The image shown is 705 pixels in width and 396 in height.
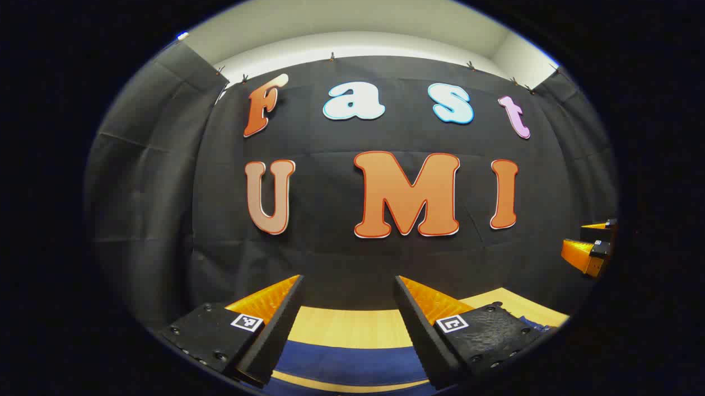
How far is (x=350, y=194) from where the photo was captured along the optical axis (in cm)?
62.1

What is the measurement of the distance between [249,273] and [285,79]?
1.067 meters

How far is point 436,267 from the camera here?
0.568 meters

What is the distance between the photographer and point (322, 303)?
2.133ft

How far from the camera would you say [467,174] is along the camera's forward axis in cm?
53.9

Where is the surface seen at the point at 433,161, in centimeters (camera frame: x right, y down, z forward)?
(28.2, -14.5, 57.4)

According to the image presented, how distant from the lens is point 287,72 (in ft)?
2.113

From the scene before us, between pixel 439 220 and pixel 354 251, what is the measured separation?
1.085 ft

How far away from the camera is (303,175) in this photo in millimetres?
637

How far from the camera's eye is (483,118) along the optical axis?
1.624 ft

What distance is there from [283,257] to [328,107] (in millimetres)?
716

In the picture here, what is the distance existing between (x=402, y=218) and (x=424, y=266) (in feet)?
0.751

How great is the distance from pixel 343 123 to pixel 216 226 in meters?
0.726

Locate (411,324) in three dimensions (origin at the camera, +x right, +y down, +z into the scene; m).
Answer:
(0.037, 0.089, 0.081)

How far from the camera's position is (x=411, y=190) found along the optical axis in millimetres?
591

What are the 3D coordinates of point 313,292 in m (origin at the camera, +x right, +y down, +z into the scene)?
(-0.166, 0.461, 0.658)

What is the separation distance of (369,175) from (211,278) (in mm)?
901

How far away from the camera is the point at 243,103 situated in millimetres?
686
